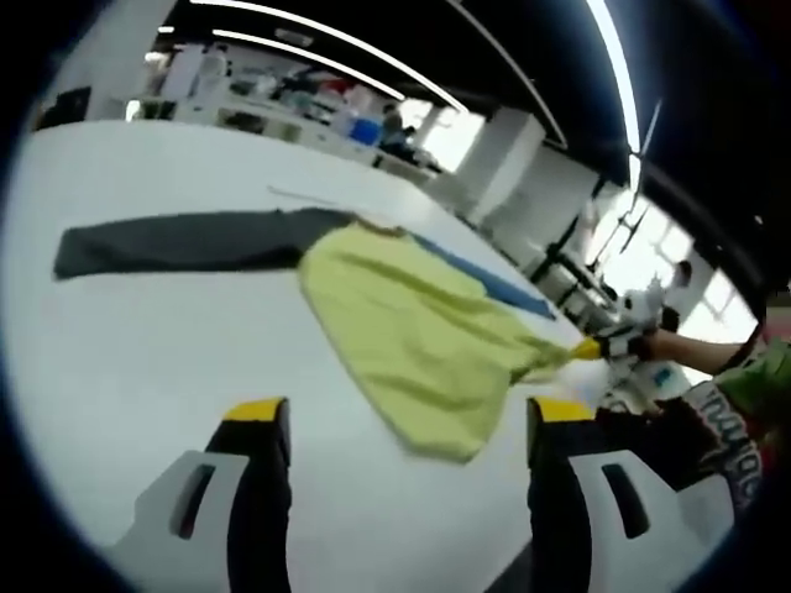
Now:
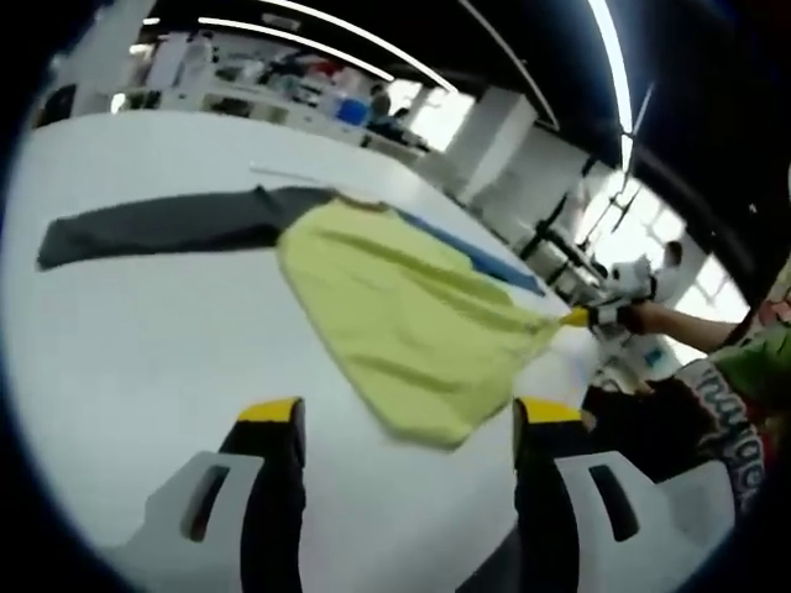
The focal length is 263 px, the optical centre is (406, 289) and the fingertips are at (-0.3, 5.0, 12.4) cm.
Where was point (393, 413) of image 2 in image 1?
[410, 429]
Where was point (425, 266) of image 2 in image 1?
[441, 292]
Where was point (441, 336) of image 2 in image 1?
[456, 359]
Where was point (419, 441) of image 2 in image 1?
[434, 455]
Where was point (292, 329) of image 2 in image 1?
[314, 350]
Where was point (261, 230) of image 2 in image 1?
[283, 252]
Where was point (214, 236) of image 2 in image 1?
[235, 256]
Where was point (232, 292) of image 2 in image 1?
[256, 313]
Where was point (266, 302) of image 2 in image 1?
[289, 324]
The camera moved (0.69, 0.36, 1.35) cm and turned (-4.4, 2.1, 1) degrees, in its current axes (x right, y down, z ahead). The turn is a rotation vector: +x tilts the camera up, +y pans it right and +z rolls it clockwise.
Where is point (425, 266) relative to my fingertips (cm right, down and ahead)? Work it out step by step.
Same point in image 1: (441, 292)
Lens distortion: small
With the camera's turn undone = (441, 292) rotated by (4.4, -2.1, -1) degrees = (431, 271)
Shift in x = 431 - 425 = 6 px, too small to triangulate
Depth by eye ≈ 34.1 cm
Right of the camera = (x - centre x) * depth / focal length = (425 - 406) * 34.1 / 263 = 2.5 cm
Down from the camera = (y - centre y) * depth / focal length = (266 - 289) * 34.1 / 263 = -3.0 cm
From the fingertips = (right, down, depth) - fingertips = (2.5, -3.0, 34.1) - (-0.3, 5.0, 12.4) = (2.8, -8.0, 21.7) cm
Is that point where the fingertips would close? no
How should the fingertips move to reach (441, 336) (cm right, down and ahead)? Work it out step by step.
Same point in image 1: (456, 359)
Lens distortion: small
With the camera's turn undone = (456, 359) rotated by (4.4, -2.1, -1) degrees = (446, 337)
Shift in x = 446 - 441 = 5 px, too small to triangulate
Depth by eye ≈ 26.1 cm
Right of the camera ≈ 3.6 cm
Down from the camera ≈ 4.8 cm
From the fingertips = (right, down, depth) - fingertips = (3.6, 4.8, 26.1) - (-0.3, 5.0, 12.4) = (3.9, -0.2, 13.7) cm
Is that point where the fingertips would close? no
